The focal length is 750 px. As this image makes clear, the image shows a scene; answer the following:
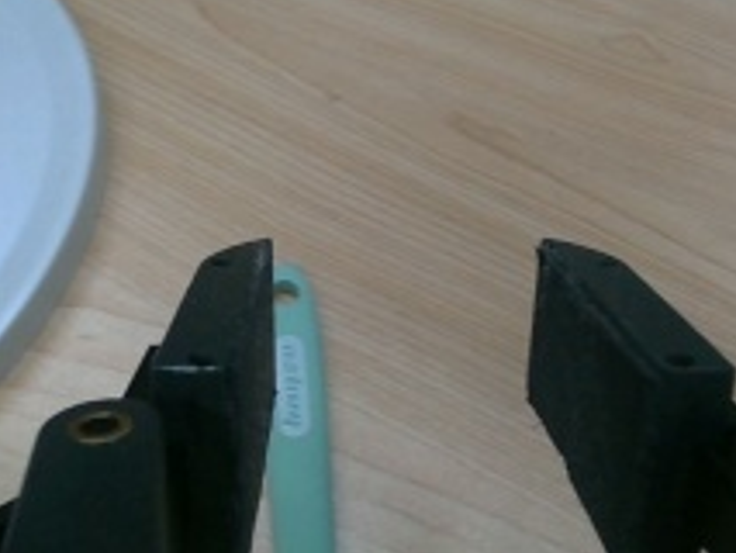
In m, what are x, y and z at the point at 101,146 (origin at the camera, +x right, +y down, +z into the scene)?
(-0.073, -0.035, 0.201)

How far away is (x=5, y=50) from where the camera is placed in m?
0.208

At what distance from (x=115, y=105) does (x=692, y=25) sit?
0.601 ft

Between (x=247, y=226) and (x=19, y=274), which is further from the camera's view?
(x=247, y=226)

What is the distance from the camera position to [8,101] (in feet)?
0.653

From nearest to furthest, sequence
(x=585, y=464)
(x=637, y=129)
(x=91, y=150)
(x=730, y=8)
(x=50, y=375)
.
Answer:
(x=585, y=464)
(x=50, y=375)
(x=91, y=150)
(x=637, y=129)
(x=730, y=8)

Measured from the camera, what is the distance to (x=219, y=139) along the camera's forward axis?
20.9 centimetres

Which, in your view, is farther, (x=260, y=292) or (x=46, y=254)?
(x=46, y=254)

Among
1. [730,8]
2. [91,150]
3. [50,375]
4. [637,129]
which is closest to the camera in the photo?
[50,375]

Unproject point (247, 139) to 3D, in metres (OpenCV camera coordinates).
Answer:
(-0.034, -0.039, 0.209)

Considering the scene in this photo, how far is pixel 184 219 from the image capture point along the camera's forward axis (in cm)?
19.6

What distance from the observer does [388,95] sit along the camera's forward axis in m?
0.221

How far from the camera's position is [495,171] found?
20.9 cm

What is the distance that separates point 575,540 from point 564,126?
115 mm

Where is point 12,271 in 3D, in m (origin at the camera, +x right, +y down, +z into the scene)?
(-0.085, -0.001, 0.175)

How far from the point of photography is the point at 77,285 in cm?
18.4

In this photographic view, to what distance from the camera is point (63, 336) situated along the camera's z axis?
0.178 meters

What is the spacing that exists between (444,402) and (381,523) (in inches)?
1.22

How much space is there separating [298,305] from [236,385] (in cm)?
10.6

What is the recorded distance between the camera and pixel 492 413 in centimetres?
17.6

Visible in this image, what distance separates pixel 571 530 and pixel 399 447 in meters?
0.041

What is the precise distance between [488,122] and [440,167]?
2.2 centimetres
